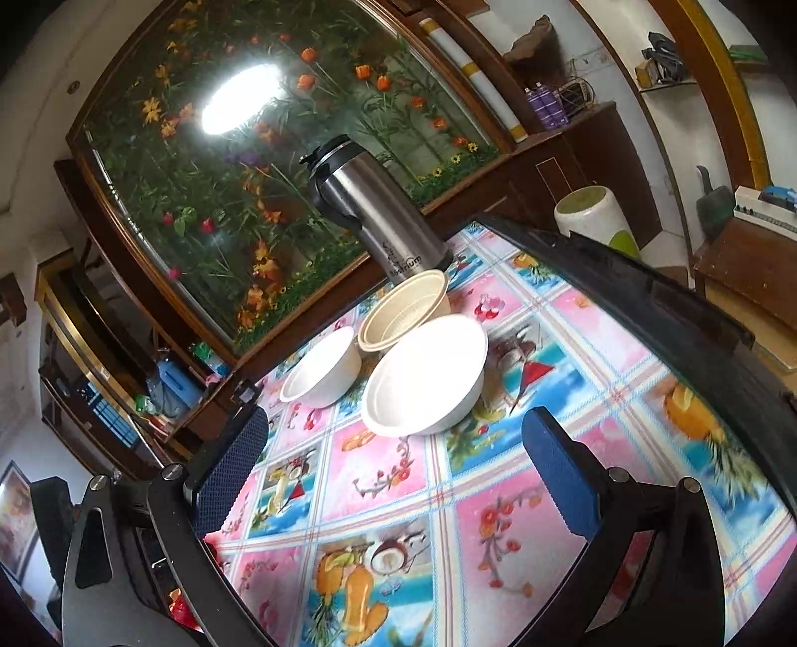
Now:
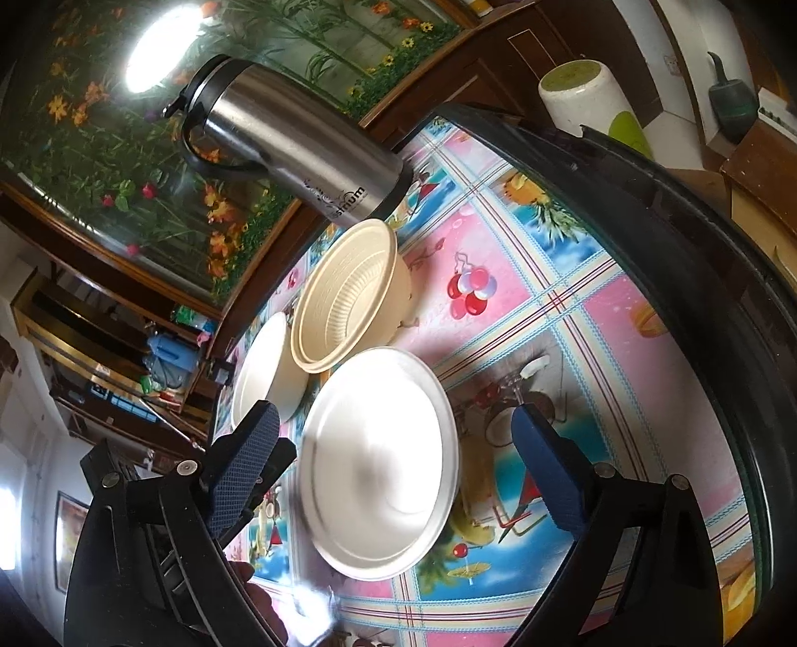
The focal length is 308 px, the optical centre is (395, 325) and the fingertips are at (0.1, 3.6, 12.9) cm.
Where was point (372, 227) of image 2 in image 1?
[433, 274]
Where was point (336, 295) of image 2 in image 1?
[393, 319]
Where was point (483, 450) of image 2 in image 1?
[496, 374]
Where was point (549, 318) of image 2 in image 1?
[532, 311]
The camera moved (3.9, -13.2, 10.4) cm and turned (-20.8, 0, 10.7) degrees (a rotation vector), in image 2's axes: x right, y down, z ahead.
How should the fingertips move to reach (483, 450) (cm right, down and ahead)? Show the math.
In image 1: (496, 374)
Lens distortion: small
Corrected for the turn = (496, 374) rotated by (20.8, 0, -10.7) degrees = (495, 241)
Parallax in y = 241 - 450 = -209 px
Pixels from centre = 241 - 325 = -84 px
Depth = (focal length * move down - pixels from centre * move ahead) / parallax = (308 * (-13.2) - (-84) * 10.4) / (-209) = (-4065.6 - (-873.6)) / (-209) = -3192 / (-209) = 15.3 cm
Right of the camera: about 4.9 cm
Down from the camera: about 6.8 cm
Offset = (right, down, depth) - fingertips = (4.9, 6.8, 15.3) - (0.1, 3.6, 12.9) = (4.8, 3.2, 2.4) cm
Between the fingers? no
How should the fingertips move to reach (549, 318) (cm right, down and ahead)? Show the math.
In image 1: (532, 311)
Lens distortion: small
Corrected for the turn = (532, 311) rotated by (20.8, 0, -10.7) degrees = (530, 163)
Parallax in y = 163 - 318 = -155 px
Pixels from centre = 163 - 325 = -162 px
Depth = (focal length * move down - pixels from centre * move ahead) / parallax = (308 * (-13.2) - (-162) * 10.4) / (-155) = (-4065.6 - (-1684.8)) / (-155) = -2380.8 / (-155) = 15.4 cm
Right of the camera: about 8.5 cm
Down from the camera: about -0.4 cm
Offset = (right, down, depth) - fingertips = (8.5, -0.4, 15.4) - (0.1, 3.6, 12.9) = (8.4, -4.0, 2.5) cm
Between the fingers? no
